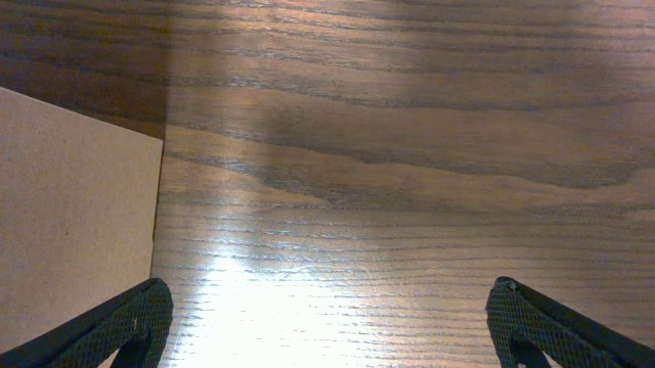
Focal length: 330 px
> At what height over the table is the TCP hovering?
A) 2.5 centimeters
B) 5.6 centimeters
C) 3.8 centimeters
B
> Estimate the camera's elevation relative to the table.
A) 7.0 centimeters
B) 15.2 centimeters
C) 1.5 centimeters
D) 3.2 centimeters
B
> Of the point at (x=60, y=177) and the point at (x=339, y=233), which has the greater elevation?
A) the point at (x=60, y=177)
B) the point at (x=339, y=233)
A
